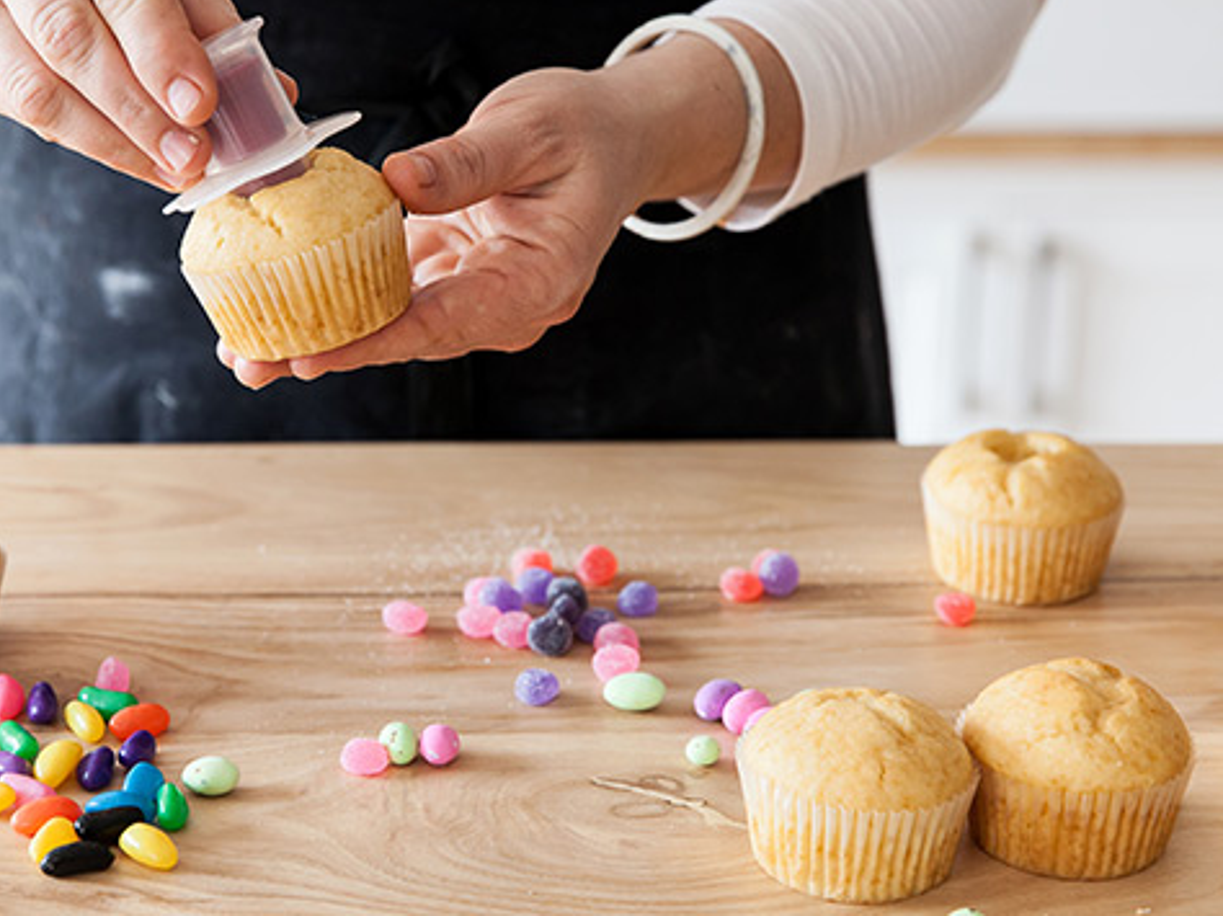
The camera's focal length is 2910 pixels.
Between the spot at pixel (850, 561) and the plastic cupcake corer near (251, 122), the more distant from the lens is the spot at pixel (850, 561).
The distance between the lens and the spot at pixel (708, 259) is 46 inches.
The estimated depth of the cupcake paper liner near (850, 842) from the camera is 32 inches.
